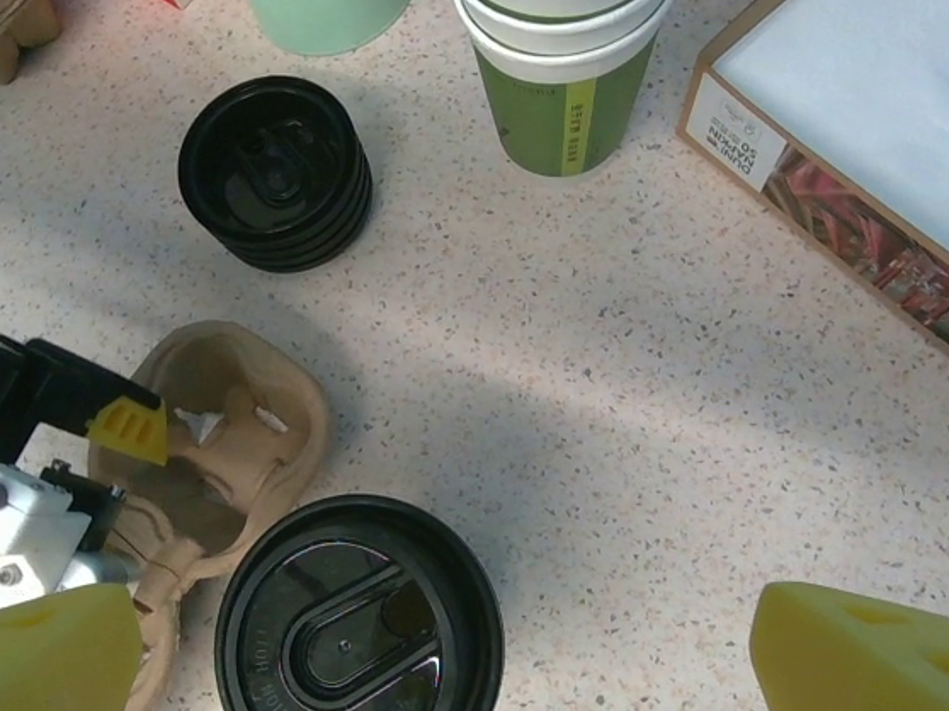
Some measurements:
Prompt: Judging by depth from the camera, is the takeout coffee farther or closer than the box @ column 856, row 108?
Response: Closer.

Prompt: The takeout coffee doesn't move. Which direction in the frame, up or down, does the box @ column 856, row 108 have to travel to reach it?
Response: Down.

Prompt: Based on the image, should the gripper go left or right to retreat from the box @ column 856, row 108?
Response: Left.

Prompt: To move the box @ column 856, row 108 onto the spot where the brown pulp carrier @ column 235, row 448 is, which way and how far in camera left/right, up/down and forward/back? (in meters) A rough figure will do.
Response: Left 0.30 m, down 0.16 m, forward 0.03 m.

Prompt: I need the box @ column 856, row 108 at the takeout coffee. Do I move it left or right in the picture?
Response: Left.

